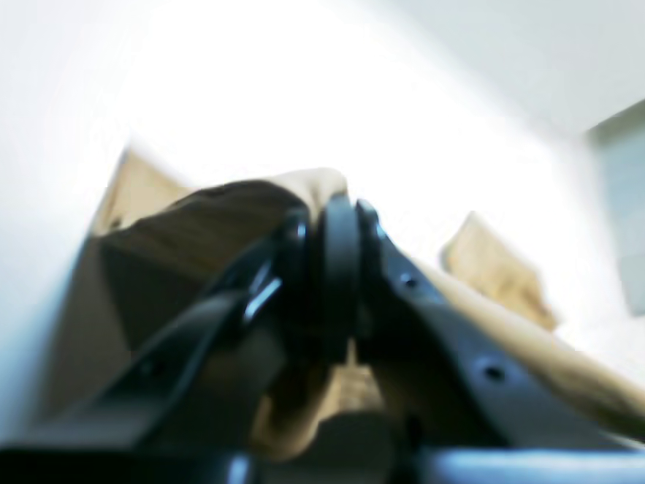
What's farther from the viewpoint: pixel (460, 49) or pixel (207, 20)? My answer is pixel (460, 49).
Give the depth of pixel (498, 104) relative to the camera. I'd estimate 68.8 cm.
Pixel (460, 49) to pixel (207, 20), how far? Around 40.6 cm.
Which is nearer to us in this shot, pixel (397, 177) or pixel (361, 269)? Closer: pixel (361, 269)
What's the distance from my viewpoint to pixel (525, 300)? Close to 56.2 cm.
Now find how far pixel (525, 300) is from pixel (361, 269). Best guess: 54.7 cm.
